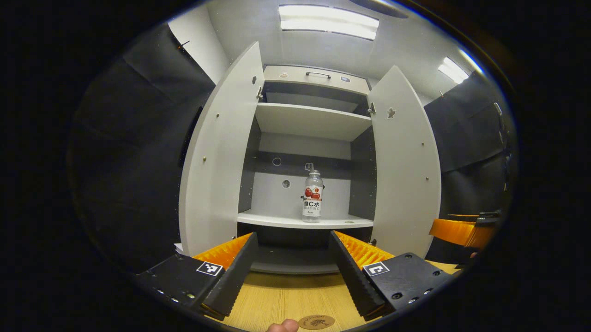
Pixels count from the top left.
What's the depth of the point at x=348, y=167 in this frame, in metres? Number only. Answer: 0.75
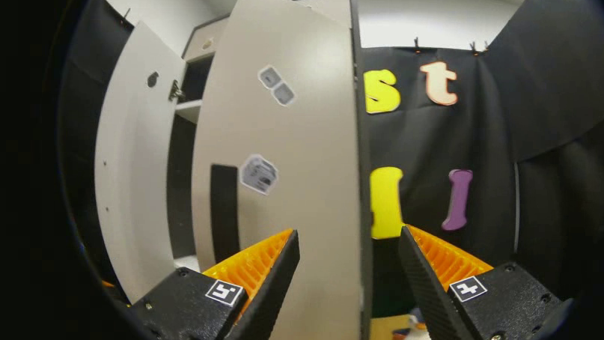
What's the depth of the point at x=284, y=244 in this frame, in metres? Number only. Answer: 0.13
